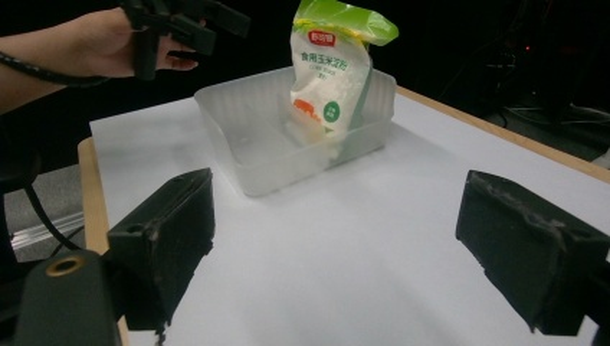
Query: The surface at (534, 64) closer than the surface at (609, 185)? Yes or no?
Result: no
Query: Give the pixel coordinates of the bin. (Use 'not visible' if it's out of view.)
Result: (261, 144)
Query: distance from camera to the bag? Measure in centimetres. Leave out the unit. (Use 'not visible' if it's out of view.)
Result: 37.9
